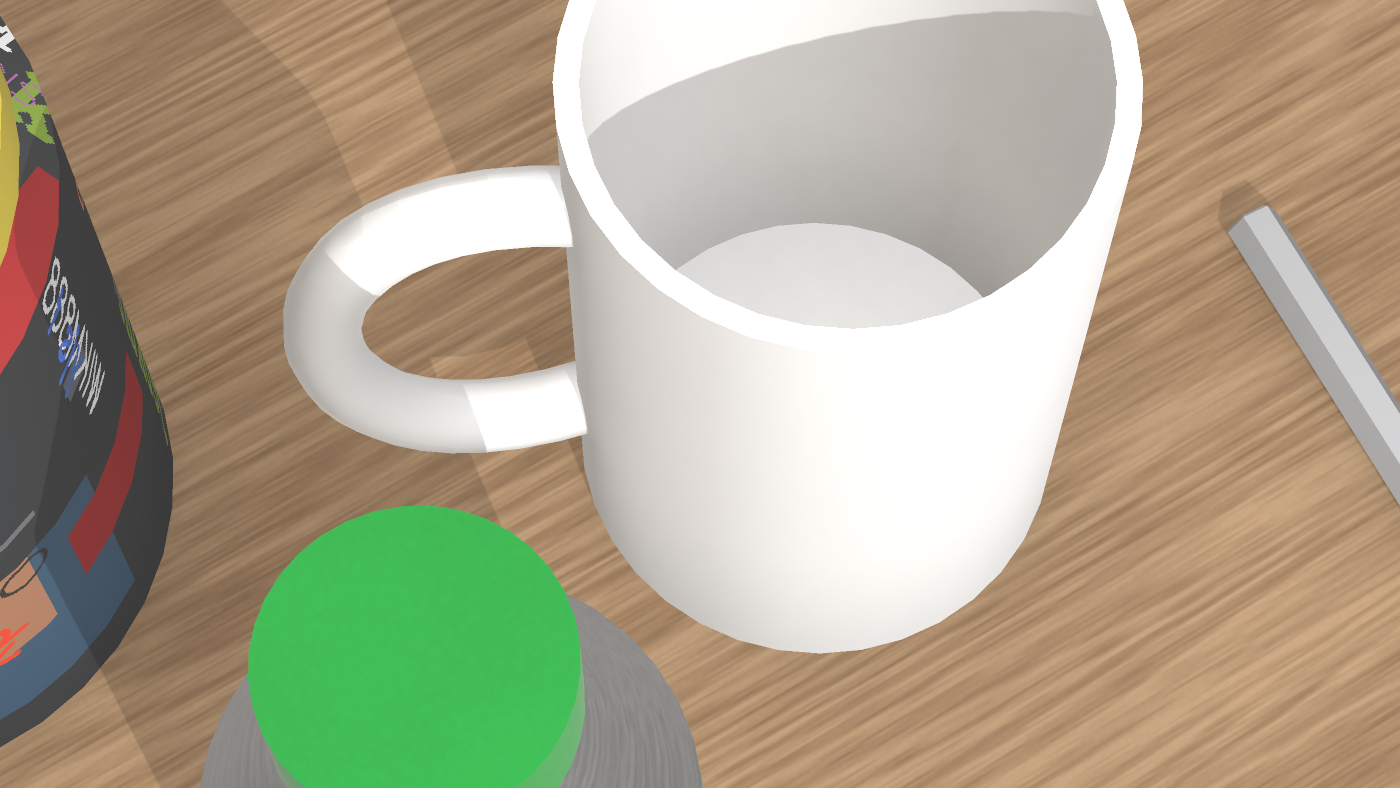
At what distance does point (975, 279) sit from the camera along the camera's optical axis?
1.620ft

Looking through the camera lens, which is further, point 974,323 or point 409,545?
point 974,323

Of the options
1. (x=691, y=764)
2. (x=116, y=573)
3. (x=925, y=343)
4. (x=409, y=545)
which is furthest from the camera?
(x=116, y=573)

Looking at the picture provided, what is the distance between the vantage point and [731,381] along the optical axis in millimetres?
394

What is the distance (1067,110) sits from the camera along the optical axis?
42.4cm

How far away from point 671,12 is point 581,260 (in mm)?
38

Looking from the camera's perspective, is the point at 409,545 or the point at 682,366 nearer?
the point at 409,545

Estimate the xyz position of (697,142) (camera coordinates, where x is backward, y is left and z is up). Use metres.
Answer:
(-0.464, 0.000, 0.034)

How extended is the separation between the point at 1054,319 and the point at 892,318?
0.099 meters

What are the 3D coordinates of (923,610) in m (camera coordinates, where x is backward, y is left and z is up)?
(-0.472, -0.031, -0.030)

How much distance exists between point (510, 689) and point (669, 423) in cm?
11.4

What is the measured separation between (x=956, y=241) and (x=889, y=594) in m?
0.058

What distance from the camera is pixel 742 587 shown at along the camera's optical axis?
459 mm

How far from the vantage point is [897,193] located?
486mm

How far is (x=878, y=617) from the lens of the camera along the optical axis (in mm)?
468

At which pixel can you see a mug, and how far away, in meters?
(799, 223), 0.500 meters

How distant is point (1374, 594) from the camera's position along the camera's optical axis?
483 mm

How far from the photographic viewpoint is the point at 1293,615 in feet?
1.582
